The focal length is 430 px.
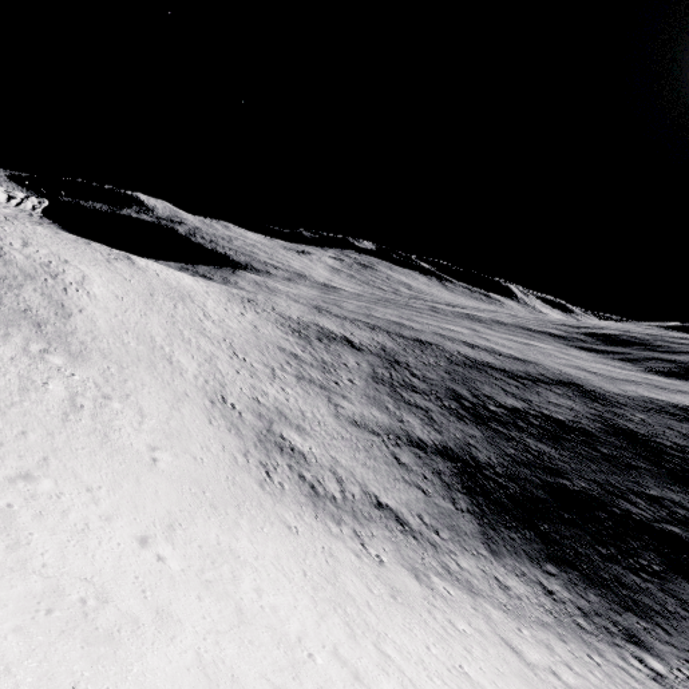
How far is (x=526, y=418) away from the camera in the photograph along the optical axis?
59769mm

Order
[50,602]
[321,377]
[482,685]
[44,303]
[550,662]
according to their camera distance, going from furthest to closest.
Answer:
1. [321,377]
2. [44,303]
3. [550,662]
4. [482,685]
5. [50,602]

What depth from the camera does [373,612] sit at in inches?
835

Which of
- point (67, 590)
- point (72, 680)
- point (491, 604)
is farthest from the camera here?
point (491, 604)

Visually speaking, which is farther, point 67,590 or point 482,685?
point 482,685

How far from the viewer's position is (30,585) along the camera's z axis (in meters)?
10.9

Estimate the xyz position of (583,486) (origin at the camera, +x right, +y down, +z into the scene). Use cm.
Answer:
(2474, 1466, 4548)

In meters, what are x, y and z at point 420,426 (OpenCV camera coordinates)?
(8.74, 9.40, 49.91)

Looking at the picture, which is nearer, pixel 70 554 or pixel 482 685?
pixel 70 554

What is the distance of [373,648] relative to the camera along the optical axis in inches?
701

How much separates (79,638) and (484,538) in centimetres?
3212

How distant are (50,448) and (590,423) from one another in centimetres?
6458

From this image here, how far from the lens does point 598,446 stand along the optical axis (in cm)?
5493

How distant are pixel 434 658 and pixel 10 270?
37.8 meters

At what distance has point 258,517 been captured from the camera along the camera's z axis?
2455cm

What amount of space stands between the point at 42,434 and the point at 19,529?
7.56 metres

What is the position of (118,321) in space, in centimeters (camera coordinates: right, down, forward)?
(-1928, -192, 3597)

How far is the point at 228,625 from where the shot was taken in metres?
13.9

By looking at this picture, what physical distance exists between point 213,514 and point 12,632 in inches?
517

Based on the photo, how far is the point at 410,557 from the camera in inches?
1164

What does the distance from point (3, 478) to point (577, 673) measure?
2860 cm

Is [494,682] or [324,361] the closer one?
[494,682]

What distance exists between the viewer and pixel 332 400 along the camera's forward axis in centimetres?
4751
